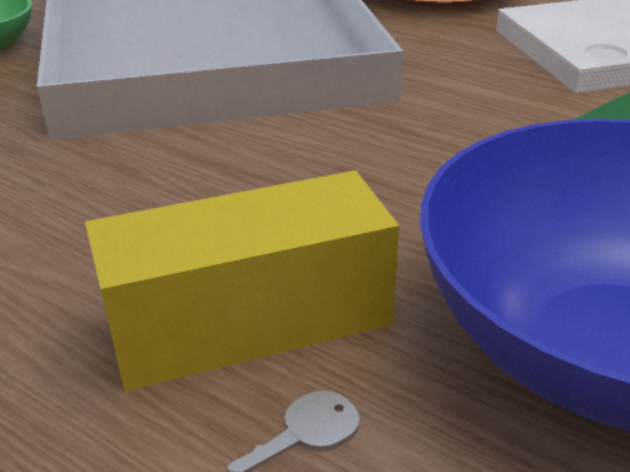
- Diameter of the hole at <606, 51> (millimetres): 29
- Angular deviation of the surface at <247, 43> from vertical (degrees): 90
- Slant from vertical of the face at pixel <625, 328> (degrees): 90
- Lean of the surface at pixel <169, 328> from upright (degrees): 0
